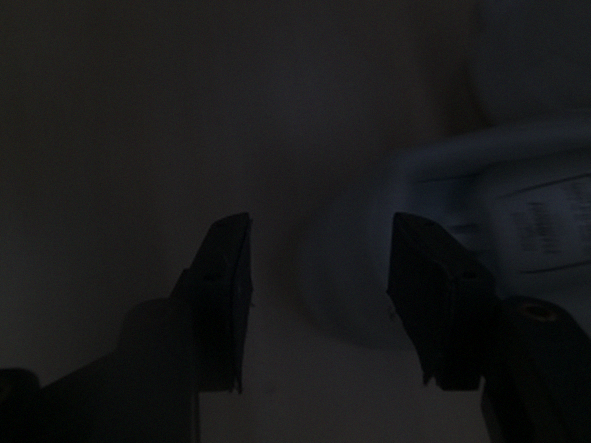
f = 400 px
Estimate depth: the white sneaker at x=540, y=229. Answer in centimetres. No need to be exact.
17 cm
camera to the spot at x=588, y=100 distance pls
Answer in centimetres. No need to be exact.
19 cm
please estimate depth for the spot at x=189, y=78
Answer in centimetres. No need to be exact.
23 cm
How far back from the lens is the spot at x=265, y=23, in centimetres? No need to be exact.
24 cm
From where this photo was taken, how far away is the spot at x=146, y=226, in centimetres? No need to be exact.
21 cm
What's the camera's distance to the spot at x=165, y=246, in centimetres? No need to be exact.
21 cm
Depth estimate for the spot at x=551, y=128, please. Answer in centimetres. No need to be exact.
17 cm
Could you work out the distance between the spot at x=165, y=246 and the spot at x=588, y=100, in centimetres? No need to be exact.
22 cm
